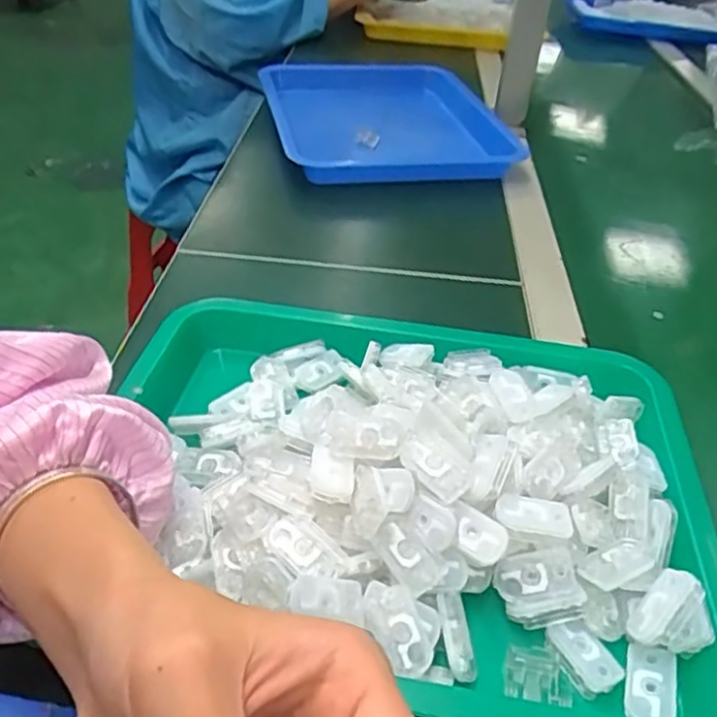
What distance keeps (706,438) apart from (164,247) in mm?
1235

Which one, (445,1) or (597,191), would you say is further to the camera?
(445,1)

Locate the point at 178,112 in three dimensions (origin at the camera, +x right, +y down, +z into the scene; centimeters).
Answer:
(-31.8, -43.5, 122.2)

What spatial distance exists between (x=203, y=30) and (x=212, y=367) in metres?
0.80

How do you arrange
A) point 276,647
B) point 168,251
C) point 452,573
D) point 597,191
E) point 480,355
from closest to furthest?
point 276,647
point 452,573
point 480,355
point 597,191
point 168,251

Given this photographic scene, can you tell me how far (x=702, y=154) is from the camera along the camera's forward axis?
106.0 cm

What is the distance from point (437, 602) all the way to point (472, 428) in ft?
0.29

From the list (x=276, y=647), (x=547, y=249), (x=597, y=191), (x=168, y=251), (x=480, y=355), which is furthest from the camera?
(x=168, y=251)

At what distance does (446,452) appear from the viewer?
0.34 metres

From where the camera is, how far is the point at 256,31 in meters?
1.09

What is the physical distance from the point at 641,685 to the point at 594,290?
0.93 meters

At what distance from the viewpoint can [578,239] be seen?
3.626ft

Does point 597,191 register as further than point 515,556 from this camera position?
Yes

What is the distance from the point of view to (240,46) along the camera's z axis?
109.7 centimetres

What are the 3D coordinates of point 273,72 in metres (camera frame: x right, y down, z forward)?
(-0.110, -0.372, 0.897)

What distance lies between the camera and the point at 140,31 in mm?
1189

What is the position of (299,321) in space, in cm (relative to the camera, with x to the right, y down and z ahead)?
(-4.0, -2.5, 47.0)

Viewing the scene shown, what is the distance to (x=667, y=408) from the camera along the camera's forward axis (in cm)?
42.2

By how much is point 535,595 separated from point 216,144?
1041mm

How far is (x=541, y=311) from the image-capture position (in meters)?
0.65

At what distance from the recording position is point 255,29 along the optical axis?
1092 mm

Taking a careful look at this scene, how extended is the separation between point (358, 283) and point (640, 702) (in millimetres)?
398
